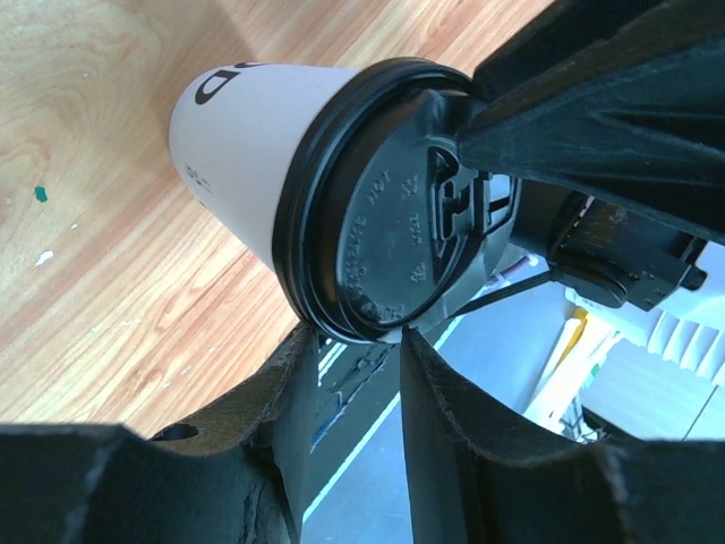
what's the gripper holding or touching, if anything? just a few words a paper cup's black lid
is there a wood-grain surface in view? yes, there's a light wood-grain surface on the left.
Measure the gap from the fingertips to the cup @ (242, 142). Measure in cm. It measures 6.8 cm.
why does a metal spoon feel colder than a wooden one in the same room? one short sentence metal conducts heat away from your hand faster than wood does.
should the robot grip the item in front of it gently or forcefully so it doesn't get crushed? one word gently
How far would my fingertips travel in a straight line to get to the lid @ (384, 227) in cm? 3.6 cm away.
